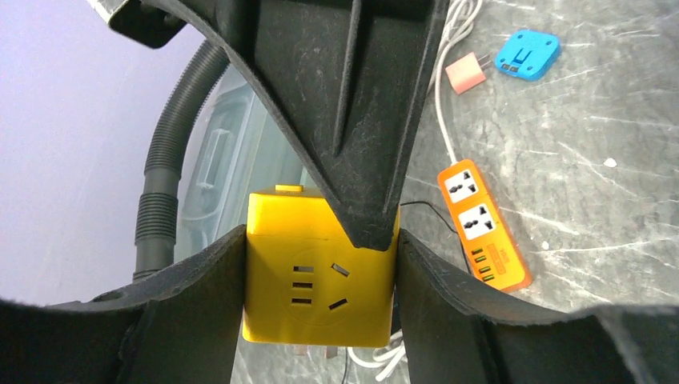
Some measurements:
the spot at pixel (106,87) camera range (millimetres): 563
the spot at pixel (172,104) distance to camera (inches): 19
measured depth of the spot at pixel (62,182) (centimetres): 51
